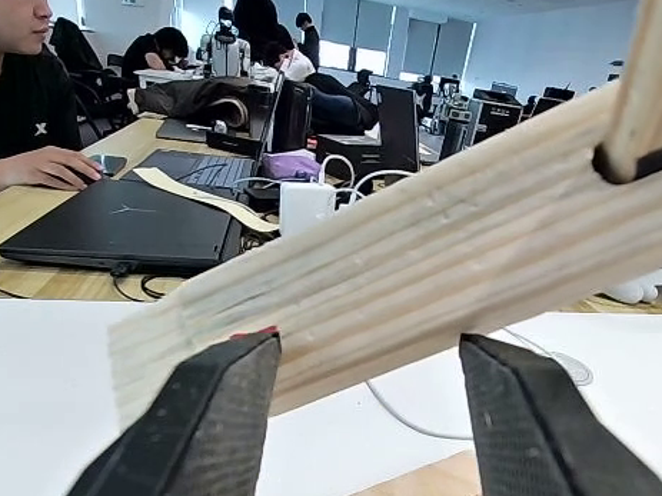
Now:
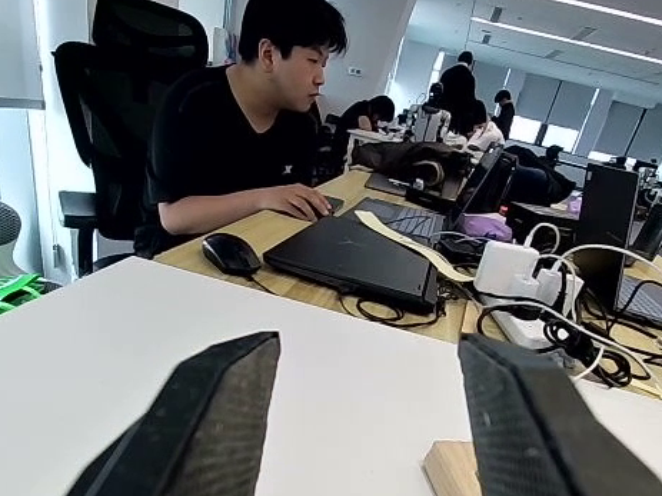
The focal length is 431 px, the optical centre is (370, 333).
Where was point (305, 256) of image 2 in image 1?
[63, 238]
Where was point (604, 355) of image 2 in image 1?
hidden
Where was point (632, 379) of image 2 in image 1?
hidden
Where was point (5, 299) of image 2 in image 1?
out of view
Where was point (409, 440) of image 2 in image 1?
hidden
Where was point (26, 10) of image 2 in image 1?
out of view
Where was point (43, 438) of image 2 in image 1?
out of view
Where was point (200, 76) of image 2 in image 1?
out of view
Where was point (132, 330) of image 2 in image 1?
out of view
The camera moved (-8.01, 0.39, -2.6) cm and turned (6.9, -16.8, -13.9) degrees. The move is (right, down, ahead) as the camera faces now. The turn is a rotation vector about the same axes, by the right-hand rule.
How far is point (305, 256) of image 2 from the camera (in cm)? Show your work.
In image 1: (63, 238)
Lens distortion: small
Without the rotation = (63, 238) rotated by (-6.9, 16.8, 13.9) degrees = (248, 254)
Parallax in x = 248 - 305 = -57 px
Pixels from centre = 248 - 370 = -122 px
Depth = (focal length * move right - pixels from centre * move ahead) / parallax = (431 * (-8.01) - (-122) * (-2.6)) / (-57) = (-3452.31 - 317.2) / (-57) = -3769.51 / (-57) = 66.1 cm
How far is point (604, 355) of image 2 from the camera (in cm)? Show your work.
In image 1: hidden, so can't triangulate
Depth ~ 56.9 cm
